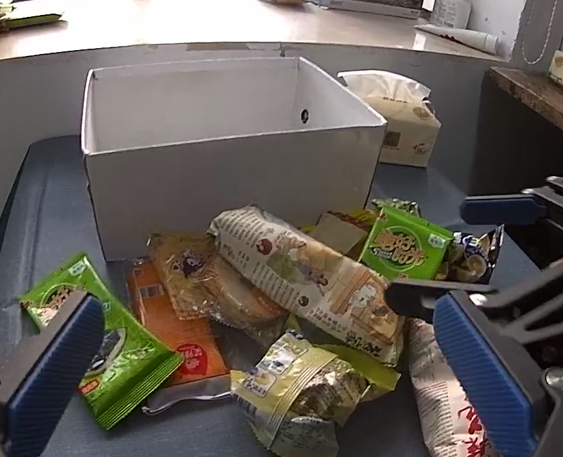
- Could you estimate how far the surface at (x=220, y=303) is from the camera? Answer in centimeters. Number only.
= 30.5
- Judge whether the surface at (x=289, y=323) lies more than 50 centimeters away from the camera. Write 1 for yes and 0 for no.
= 0
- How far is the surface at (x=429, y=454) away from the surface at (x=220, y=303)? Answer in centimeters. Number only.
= 20.2
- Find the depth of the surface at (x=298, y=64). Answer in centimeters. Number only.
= 51.7
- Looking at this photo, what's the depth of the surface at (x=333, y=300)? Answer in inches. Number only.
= 11.1
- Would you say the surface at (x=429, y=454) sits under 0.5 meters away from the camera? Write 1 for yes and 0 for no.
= 1
